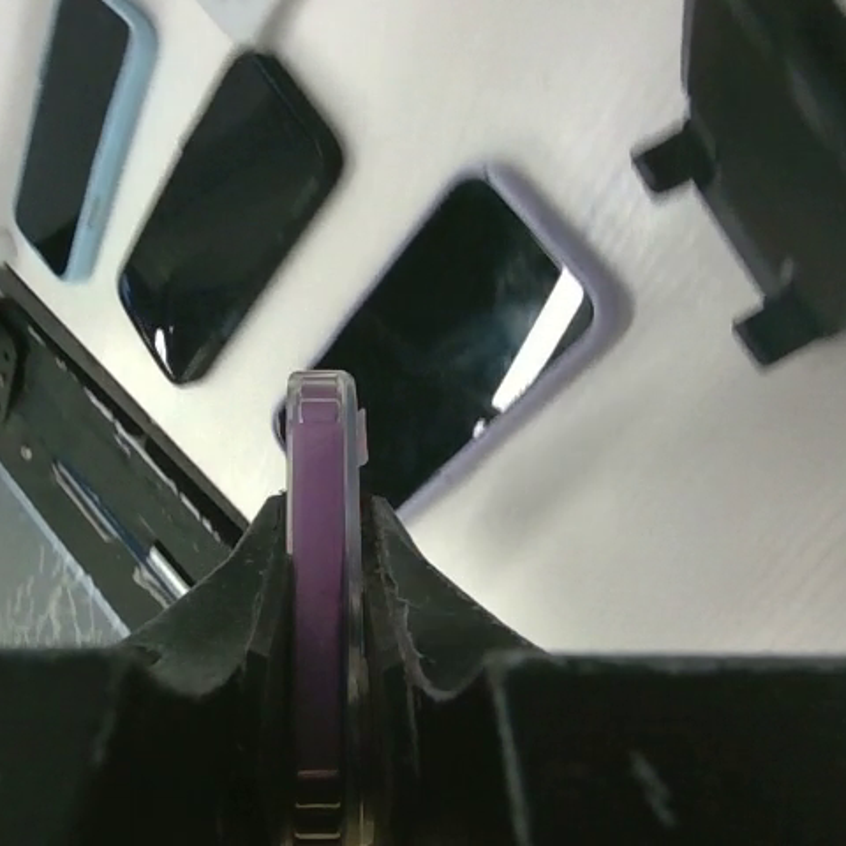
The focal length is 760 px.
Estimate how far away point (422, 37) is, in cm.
26.7
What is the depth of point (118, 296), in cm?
41.7
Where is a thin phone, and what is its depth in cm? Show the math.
Pixel: (489, 312)
Endpoints: (390, 268), (520, 418)
Apparent span = sqrt((520 - 390)**2 + (418 - 268)**2) = 198 px
Physical span ~ 7.2 cm
Distance = focal length * physical span / apparent span = 760 * 7.2 / 198 = 27.6 cm
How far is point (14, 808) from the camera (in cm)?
3.0
